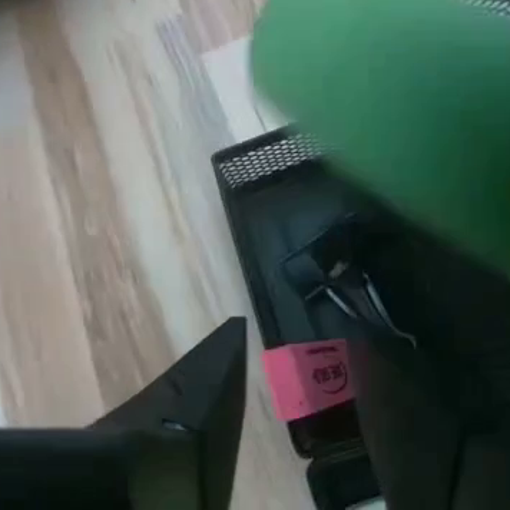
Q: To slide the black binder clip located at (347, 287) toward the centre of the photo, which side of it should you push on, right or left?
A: right
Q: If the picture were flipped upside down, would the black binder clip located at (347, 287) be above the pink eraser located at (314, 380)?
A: no
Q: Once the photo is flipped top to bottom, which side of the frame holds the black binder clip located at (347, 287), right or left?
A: right
